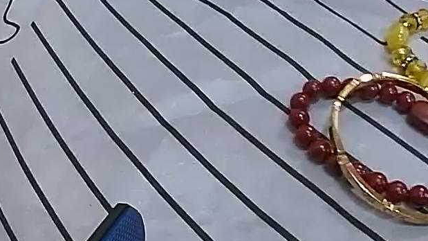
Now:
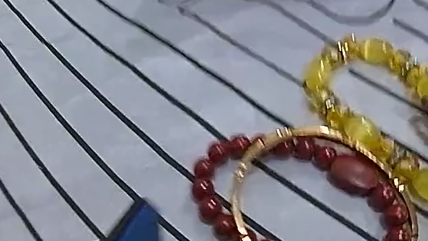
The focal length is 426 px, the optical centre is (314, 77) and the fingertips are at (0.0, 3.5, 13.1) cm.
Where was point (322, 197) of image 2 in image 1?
[402, 135]
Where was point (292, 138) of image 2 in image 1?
[377, 83]
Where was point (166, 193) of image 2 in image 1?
[262, 123]
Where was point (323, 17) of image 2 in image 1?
out of view
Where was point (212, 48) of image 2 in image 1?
[301, 5]
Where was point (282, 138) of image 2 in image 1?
[369, 81]
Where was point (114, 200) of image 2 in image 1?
[211, 127]
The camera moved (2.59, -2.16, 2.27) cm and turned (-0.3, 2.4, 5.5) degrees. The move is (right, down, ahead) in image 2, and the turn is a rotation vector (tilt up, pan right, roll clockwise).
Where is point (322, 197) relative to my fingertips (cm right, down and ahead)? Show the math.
Same point in image 1: (402, 135)
Lens distortion: small
Corrected for the turn = (402, 135) rotated by (0.3, -2.4, -5.5) degrees = (389, 125)
Disparity in y = 125 - 197 = -72 px
Pixels from centre = 125 - 77 = 48 px
Depth = (focal length · move down - pixels from centre · move ahead) / disparity = (426 · (-2.16) - 48 · 2.27) / (-72) = (-920.16 - 108.96) / (-72) = -1029.12 / (-72) = 14.3 cm
Right of the camera = (x - centre x) · depth / focal length = (322 - 314) · 14.3 / 426 = 0.3 cm
Down from the camera = (y - centre y) · depth / focal length = (197 - 77) · 14.3 / 426 = 4.0 cm
Offset = (right, down, depth) - fingertips = (0.3, 4.0, 14.3) - (0.0, 3.5, 13.1) = (0.3, 0.5, 1.2) cm
Is that point where the fingertips would close? maybe
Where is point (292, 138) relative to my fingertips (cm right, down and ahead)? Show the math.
Same point in image 1: (377, 83)
Lens distortion: small
Corrected for the turn = (377, 83) rotated by (0.3, -2.4, -5.5) degrees = (359, 76)
Disparity in x = 359 - 292 = 67 px
Pixels from centre = 359 - 314 = 45 px
Depth = (focal length · move right - pixels from centre · move ahead) / disparity = (426 · 2.59 - 45 · 2.27) / 67 = (1103.34 - 102.15) / 67 = 1001.19 / 67 = 14.9 cm
Right of the camera = (x - centre x) · depth / focal length = (292 - 314) · 14.9 / 426 = -0.8 cm
Down from the camera = (y - centre y) · depth / focal length = (138 - 77) · 14.9 / 426 = 2.1 cm
Offset = (right, down, depth) - fingertips = (-0.8, 2.1, 14.9) - (0.0, 3.5, 13.1) = (-0.8, -1.4, 1.8) cm
Is that point where the fingertips would close? no
